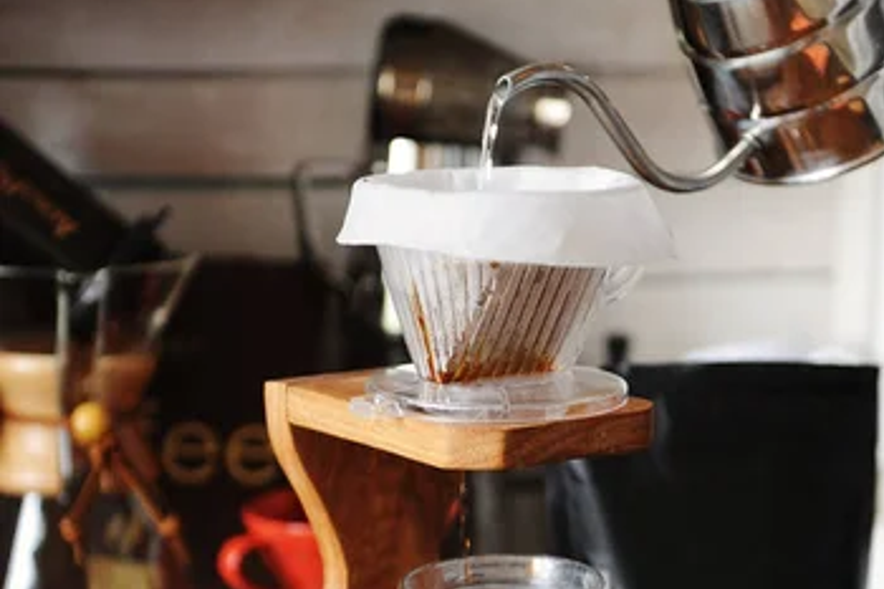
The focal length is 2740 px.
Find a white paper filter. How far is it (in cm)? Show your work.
Pixel: (513, 216)
Edge pixels: (347, 208), (665, 226)
Span in pixels = √((665 - 347)² + (226 - 208)²) = 319 px
True span ≈ 11.0 cm
Depth = focal length · true span / span in pixels = 2740 · 11.0 / 319 = 94.5 cm
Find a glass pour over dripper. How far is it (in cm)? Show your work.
Pixel: (503, 281)
Edge pixels: (397, 314), (668, 231)
Span in pixels = √((668 - 397)² + (314 - 231)²) = 283 px
True span ≈ 9.9 cm
Depth = focal length · true span / span in pixels = 2740 · 9.9 / 283 = 95.9 cm
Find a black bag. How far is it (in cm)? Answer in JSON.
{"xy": [743, 582], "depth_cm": 114.7}
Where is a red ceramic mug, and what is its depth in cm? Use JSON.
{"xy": [284, 564], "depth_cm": 134.9}
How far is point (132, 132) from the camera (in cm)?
151.0
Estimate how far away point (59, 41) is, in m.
1.491
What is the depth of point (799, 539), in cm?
115.3
